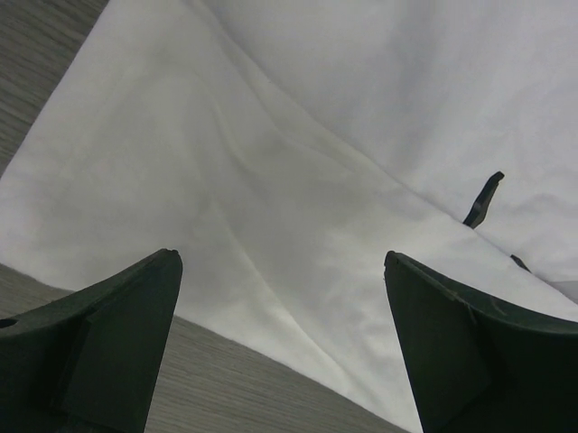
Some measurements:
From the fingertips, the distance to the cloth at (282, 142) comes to 0.06 m.
